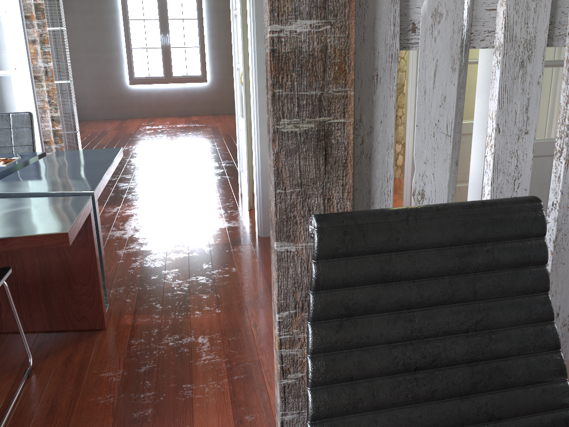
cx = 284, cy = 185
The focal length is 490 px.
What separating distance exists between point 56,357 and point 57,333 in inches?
8.2

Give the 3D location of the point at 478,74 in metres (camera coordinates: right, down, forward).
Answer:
(1.10, -0.63, 2.79)

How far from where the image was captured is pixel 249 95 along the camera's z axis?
4415 millimetres

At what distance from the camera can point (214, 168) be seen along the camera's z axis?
5.65m

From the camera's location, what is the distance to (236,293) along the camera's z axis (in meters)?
2.71

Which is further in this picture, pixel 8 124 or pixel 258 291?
pixel 8 124

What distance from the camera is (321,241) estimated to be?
0.78m

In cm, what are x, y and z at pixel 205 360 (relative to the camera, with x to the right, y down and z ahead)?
(-34, 75, 213)

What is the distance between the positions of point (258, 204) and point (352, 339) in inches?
105

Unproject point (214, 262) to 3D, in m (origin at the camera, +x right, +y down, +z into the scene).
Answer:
(-0.45, 0.49, 3.12)

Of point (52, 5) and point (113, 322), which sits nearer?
point (113, 322)

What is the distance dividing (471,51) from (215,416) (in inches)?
203

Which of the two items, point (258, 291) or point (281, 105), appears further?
point (258, 291)

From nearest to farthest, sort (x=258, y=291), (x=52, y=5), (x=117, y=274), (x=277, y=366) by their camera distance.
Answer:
1. (x=277, y=366)
2. (x=258, y=291)
3. (x=117, y=274)
4. (x=52, y=5)

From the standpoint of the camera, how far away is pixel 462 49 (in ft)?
3.63

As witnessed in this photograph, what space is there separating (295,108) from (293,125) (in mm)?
36

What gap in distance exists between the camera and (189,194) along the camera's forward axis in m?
4.62

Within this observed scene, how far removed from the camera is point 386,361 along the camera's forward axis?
2.68ft

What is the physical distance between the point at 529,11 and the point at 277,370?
102 centimetres

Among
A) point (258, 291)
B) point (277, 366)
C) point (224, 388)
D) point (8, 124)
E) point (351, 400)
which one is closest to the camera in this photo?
point (351, 400)

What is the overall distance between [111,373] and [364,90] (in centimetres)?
166

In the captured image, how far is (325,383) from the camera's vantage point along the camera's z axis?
80 centimetres

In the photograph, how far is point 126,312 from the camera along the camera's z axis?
254 centimetres
